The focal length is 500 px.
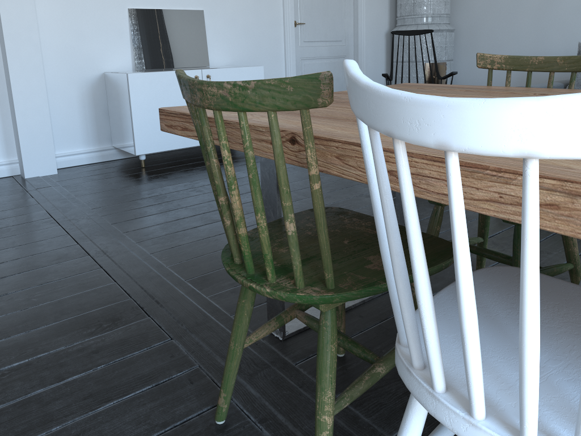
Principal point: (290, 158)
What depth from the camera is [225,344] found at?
58.8 inches

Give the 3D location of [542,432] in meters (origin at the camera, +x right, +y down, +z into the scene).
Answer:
(0.27, 0.30, 0.54)

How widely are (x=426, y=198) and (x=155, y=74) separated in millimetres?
3404

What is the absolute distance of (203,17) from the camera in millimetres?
4534

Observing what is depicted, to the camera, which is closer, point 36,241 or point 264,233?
point 264,233

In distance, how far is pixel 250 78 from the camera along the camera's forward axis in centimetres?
429

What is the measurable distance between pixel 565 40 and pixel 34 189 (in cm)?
493

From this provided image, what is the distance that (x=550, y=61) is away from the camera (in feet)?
5.12

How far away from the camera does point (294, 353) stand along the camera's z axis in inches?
56.9

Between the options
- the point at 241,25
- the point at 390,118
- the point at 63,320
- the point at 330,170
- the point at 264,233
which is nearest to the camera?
the point at 390,118

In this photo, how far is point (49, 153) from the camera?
3.74 metres

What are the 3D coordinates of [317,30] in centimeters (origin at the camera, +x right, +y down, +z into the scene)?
(29, -139, 544)

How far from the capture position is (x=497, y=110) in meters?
0.41

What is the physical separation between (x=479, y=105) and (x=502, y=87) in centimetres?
131

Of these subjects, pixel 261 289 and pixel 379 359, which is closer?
pixel 261 289

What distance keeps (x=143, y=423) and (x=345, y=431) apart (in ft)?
1.57

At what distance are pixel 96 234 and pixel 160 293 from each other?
80 centimetres

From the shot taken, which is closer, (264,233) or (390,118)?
(390,118)

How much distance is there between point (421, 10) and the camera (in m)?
5.57

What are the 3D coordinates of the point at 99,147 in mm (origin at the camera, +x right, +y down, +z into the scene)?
(-1588, -87, 4155)

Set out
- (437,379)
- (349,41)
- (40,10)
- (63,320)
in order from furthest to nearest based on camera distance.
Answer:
1. (349,41)
2. (40,10)
3. (63,320)
4. (437,379)

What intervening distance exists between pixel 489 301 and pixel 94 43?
388 cm

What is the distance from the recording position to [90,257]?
219 cm
